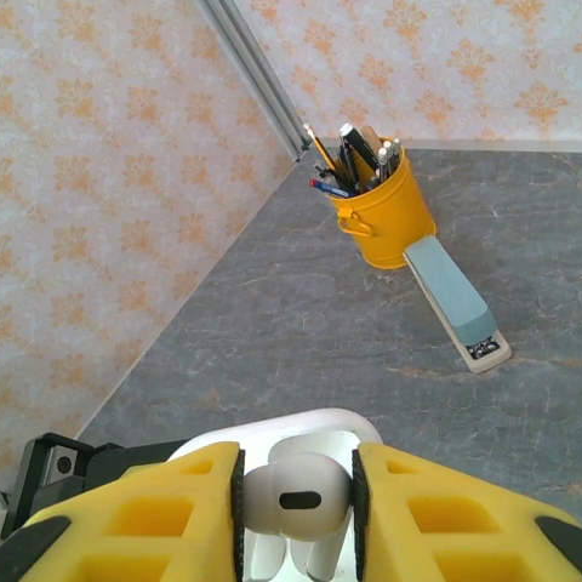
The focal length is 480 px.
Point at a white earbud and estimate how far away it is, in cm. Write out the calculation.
Position in the image: (297, 496)
Endpoints: (297, 455), (297, 538)
Size in the image = 538 - 455 = 83 px
Physical size ≈ 1.4 cm
Distance from the camera = focal length * physical size / size in the image = 480 * 1.4 / 83 = 8.1 cm
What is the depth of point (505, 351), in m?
0.408
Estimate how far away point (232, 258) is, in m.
0.719
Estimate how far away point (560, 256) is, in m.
0.451
